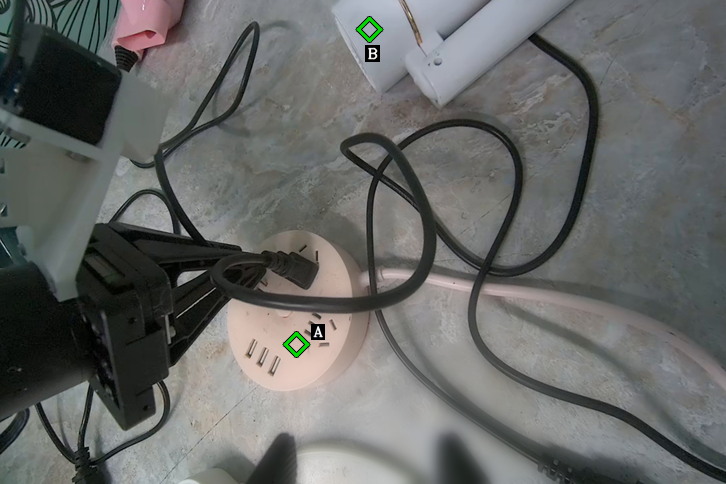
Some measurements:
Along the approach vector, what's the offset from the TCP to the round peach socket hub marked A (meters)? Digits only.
0.123
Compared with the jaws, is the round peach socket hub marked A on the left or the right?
left
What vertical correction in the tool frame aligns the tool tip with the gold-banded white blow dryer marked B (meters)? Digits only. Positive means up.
0.115
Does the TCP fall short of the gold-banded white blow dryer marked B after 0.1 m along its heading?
Yes.
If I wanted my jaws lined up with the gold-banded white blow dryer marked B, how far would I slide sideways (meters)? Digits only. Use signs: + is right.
0.006
